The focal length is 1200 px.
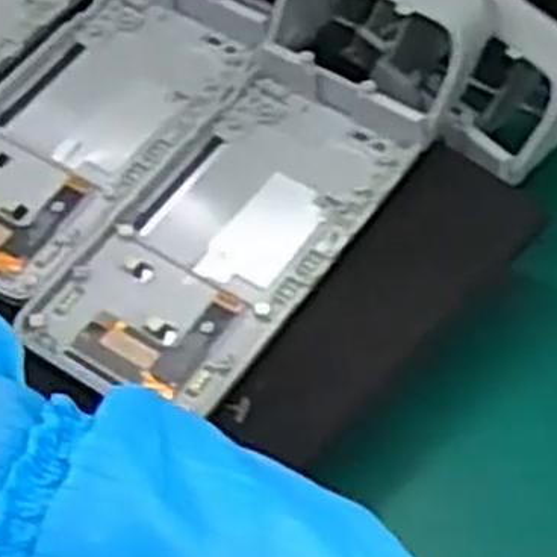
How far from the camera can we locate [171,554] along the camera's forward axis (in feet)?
0.915

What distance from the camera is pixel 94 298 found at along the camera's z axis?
43.7cm

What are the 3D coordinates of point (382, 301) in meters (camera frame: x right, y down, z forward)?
(0.038, 0.009, 0.438)

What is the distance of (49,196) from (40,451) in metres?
0.196

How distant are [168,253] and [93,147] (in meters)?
0.059

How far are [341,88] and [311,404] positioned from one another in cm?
13.7

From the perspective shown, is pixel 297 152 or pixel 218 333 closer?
pixel 218 333

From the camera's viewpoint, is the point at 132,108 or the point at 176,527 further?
the point at 132,108

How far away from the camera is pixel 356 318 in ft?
1.422

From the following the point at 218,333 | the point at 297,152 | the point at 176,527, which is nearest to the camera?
the point at 176,527

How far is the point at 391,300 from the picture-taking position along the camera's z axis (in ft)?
1.441

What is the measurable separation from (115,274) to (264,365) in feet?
0.221

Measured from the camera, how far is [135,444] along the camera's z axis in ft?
0.947

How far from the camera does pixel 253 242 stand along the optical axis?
0.453 m

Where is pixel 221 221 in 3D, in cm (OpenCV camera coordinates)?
(-2.2, -2.2, 46.1)

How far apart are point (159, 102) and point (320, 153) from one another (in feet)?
0.231

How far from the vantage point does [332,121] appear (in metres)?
0.485

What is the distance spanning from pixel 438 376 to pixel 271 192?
0.095 m

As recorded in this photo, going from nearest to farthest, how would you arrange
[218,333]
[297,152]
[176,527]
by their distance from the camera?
[176,527] < [218,333] < [297,152]

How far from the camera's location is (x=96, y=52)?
1.685 feet

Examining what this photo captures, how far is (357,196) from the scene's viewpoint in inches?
18.10

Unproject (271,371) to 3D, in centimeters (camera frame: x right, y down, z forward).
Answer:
(-0.2, 3.3, 42.1)

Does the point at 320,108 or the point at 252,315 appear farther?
the point at 320,108
